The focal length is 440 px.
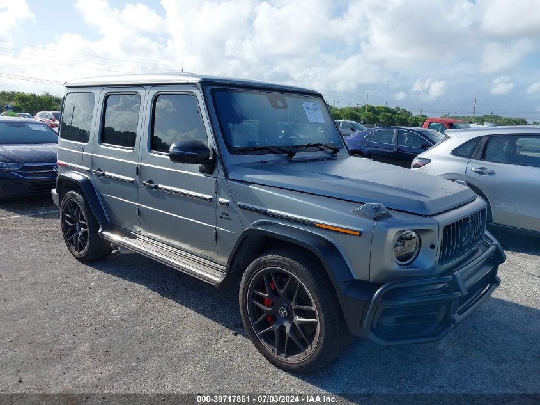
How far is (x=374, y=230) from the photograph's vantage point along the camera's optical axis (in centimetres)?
259

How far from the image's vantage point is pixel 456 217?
2906mm

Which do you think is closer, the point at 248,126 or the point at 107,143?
the point at 248,126

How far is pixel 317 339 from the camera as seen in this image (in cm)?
282

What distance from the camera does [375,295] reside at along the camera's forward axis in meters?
2.53

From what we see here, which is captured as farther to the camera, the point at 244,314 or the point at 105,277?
the point at 105,277

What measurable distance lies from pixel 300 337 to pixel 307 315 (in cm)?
18

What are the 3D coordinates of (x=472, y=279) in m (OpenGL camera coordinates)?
(1.38, -0.52, -2.97)

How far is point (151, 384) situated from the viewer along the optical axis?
295 centimetres

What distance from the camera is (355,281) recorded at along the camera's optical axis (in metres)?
2.69

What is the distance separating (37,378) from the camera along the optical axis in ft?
9.89

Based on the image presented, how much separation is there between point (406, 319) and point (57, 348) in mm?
2620

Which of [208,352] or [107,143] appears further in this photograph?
[107,143]

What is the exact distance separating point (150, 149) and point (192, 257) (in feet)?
3.57

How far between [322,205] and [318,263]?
1.26 ft

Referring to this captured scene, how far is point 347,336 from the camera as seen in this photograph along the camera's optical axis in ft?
9.37

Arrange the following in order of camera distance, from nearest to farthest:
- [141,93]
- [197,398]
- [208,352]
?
[197,398] < [208,352] < [141,93]

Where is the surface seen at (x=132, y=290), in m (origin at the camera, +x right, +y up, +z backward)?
(-1.40, -0.90, -4.46)

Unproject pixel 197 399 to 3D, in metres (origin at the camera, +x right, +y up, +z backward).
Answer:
(-0.46, -1.26, -2.80)

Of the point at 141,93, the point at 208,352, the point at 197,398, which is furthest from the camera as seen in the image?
the point at 141,93

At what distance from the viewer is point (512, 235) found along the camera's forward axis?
6.43 m

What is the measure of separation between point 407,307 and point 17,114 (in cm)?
3185

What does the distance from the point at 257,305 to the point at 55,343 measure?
1682 mm
